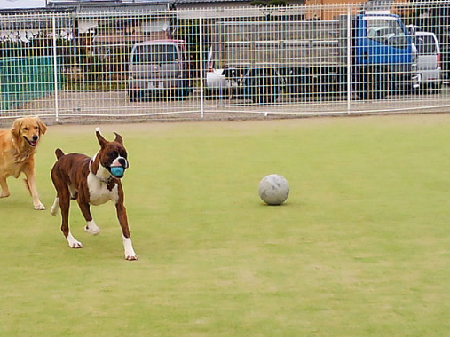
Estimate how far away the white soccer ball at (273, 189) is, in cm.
865.6
